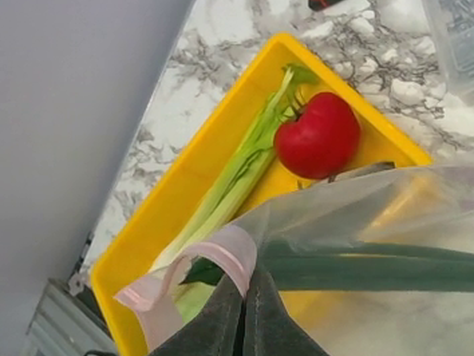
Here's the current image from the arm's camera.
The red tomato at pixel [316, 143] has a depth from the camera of 47.2cm.
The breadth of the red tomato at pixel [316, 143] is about 7.8cm.
